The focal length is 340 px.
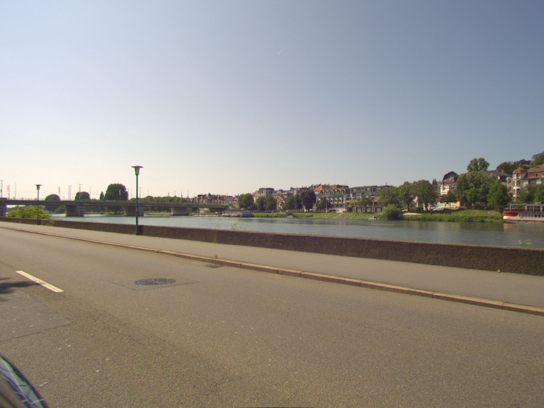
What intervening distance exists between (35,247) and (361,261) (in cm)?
1357

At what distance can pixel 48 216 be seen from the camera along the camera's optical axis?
38.5 metres

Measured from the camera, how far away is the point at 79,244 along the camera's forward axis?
16.3 meters

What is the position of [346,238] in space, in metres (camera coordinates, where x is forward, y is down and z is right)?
(10.59, 1.05, 2.36)

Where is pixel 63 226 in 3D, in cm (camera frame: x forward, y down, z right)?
(2917, 190, -1766)

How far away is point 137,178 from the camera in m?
20.3

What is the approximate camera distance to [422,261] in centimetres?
898

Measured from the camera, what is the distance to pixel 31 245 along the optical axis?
622 inches

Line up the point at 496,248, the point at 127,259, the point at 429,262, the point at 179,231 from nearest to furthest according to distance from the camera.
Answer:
1. the point at 496,248
2. the point at 429,262
3. the point at 127,259
4. the point at 179,231

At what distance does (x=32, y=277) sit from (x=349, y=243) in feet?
26.8

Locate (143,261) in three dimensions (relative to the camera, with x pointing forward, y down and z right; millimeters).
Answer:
(10798, 1753, -4031)

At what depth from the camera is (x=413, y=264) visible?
29.7ft

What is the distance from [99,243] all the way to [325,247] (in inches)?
442

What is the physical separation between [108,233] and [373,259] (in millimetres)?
18748

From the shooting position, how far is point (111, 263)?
33.0 ft

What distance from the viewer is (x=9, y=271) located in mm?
8319

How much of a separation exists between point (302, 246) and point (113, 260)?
616cm

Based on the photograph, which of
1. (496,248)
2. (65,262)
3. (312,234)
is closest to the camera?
(496,248)

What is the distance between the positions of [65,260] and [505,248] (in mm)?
12072

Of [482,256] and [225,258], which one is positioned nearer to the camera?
[482,256]

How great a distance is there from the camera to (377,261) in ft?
31.6

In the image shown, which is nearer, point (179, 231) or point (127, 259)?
point (127, 259)

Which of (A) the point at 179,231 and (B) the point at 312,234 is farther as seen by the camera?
(A) the point at 179,231
